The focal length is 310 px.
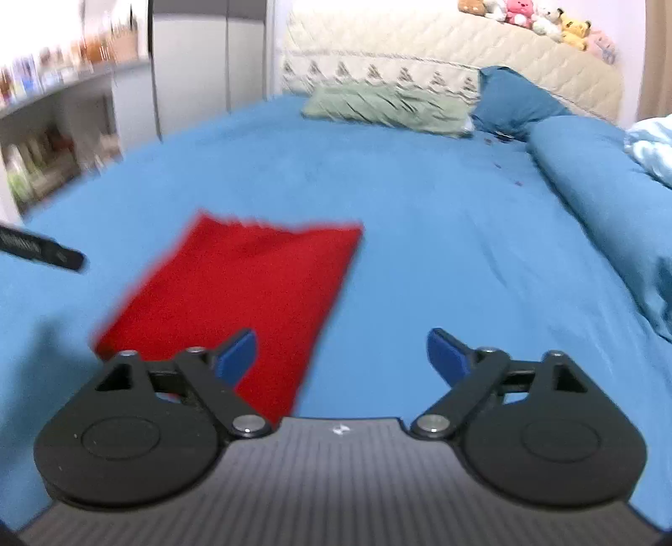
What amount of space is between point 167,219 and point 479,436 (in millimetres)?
532

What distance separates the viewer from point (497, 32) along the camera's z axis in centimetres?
100.7

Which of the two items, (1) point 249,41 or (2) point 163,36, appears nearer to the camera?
(2) point 163,36

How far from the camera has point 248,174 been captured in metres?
0.62

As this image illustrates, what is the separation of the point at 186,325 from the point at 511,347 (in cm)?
33.7

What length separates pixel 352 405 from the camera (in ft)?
0.77

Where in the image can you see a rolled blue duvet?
(609, 188)

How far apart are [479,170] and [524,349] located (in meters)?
0.58

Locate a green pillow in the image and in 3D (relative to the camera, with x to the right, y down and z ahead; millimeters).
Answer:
[386, 107], at (168, -581, 1033)

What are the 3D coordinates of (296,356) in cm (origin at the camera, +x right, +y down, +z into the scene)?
(-3.9, 8.1, 26.7)

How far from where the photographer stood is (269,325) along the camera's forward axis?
0.29m

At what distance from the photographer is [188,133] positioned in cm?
85.7

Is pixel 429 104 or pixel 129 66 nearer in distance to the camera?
pixel 129 66

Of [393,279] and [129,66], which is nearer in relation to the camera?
[393,279]

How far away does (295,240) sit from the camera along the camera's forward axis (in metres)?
0.41

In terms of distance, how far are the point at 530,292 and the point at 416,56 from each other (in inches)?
51.92

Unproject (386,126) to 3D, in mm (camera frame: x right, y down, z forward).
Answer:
(166, -506, 1045)

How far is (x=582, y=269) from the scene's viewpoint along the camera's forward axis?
1.259ft

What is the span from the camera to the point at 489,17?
98.8cm

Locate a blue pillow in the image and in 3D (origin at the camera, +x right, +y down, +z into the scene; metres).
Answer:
(516, 106), at (0.730, -0.662, 1.019)
